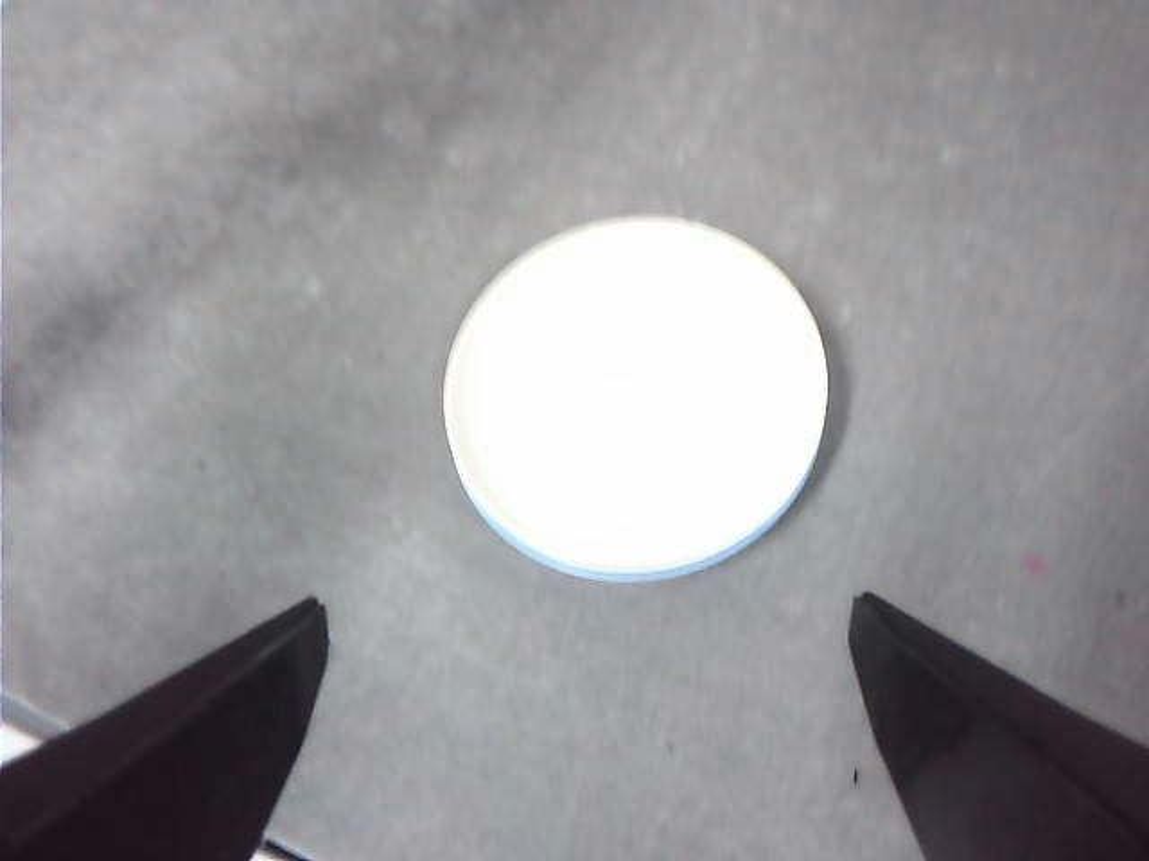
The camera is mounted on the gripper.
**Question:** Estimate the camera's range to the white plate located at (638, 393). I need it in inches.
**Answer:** It's about 18.2 in away.

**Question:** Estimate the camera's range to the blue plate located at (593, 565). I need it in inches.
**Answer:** It's about 16.0 in away.

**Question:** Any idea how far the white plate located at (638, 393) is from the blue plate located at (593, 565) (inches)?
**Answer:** Somewhere around 4.3 in.

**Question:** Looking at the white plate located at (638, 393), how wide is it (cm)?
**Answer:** 21.3 cm or so.

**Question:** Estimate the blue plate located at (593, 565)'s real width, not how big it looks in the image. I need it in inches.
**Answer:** Maybe 8.3 in.

